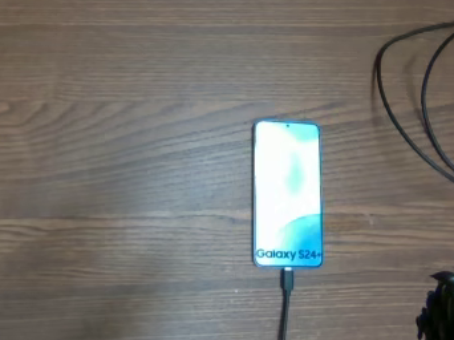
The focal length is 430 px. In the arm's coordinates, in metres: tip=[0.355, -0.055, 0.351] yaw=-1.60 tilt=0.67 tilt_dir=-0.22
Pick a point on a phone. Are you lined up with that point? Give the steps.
Phone: pixel (288, 157)
Going straight down, the gripper lands at: (138, 256)
Offset right in the picture ≈ 0.158 m
Offset up in the picture ≈ 0.107 m
Picture right, in the arm's axes = (cos(yaw), sin(yaw)) = (cos(-1.60), sin(-1.60)) = (-0.029, -1.000)
Picture up, in the arm's axes = (-sin(yaw), cos(yaw)) = (1.000, -0.029)
Move = offset right * picture right + offset up * picture up = 0.158 * (-0.029, -1.000) + 0.107 * (1.000, -0.029) = (0.102, -0.161) m
Goal = tip + move = (0.355, -0.055) + (0.102, -0.161) = (0.457, -0.216) m
Length of the move = sqrt(0.102^2 + (-0.161)^2) = 0.191 m
Lined up (within 0.02 m)? 0.191 >= 0.02, so no
